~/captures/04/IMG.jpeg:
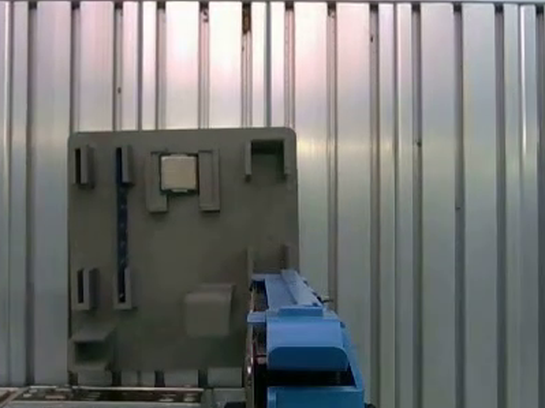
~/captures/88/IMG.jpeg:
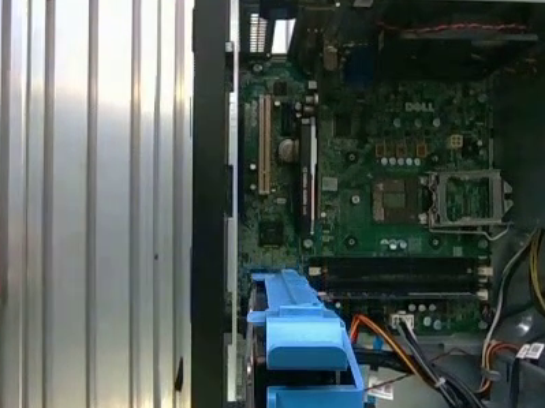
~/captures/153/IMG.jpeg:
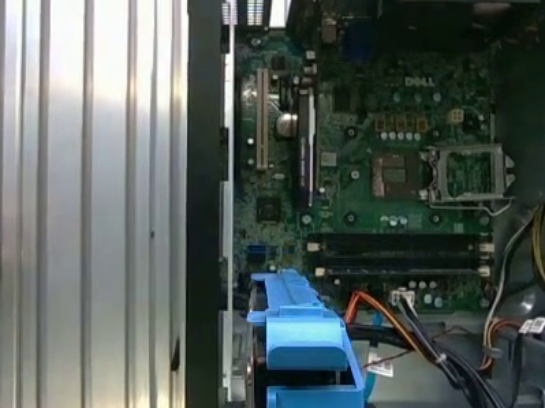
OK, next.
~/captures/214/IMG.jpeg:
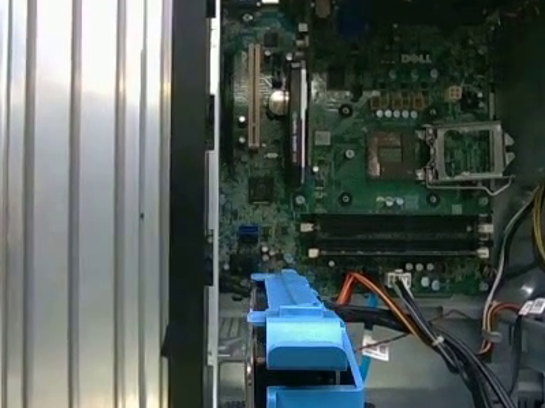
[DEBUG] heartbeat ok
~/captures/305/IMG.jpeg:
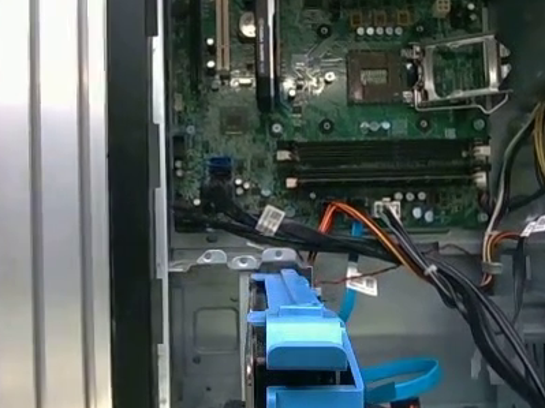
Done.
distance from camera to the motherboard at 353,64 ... 424 mm
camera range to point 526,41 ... 377 mm
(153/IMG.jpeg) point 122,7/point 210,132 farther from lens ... point 122,7
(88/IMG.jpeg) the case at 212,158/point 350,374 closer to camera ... point 350,374
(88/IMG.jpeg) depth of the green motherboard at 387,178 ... 483 mm
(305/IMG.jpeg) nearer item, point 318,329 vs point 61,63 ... point 318,329
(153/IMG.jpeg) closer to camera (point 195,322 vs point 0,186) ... point 195,322
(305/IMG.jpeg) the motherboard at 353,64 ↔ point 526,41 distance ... 122 mm
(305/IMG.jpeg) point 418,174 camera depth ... 412 mm
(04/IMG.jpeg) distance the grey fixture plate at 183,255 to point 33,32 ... 254 mm
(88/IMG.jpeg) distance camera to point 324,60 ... 463 mm
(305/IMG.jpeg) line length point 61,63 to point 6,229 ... 143 mm
